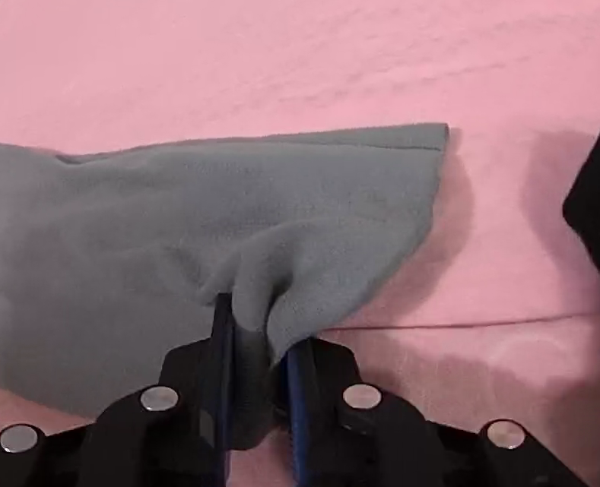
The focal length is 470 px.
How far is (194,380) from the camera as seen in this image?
0.090 m

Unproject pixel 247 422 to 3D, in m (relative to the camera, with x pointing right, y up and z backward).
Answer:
(-0.013, -0.047, -0.116)

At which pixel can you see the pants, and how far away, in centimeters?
[132, 227], 16.6 centimeters

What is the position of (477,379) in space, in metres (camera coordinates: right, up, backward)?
(0.045, -0.036, -0.111)

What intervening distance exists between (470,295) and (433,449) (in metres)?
0.060

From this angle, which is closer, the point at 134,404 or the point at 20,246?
the point at 134,404

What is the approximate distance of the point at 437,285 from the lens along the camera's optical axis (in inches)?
4.95

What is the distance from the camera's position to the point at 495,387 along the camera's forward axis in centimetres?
10.8

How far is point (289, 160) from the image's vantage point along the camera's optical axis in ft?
0.492

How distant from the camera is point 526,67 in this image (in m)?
0.142

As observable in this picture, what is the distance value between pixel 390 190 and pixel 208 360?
0.072m

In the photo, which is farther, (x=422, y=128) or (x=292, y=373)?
(x=422, y=128)

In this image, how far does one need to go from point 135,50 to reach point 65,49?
86 millimetres

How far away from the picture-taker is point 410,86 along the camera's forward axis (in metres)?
0.155

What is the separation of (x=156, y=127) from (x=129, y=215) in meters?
0.049

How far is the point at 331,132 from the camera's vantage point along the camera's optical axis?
15.8 cm

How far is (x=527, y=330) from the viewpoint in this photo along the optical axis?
0.365ft
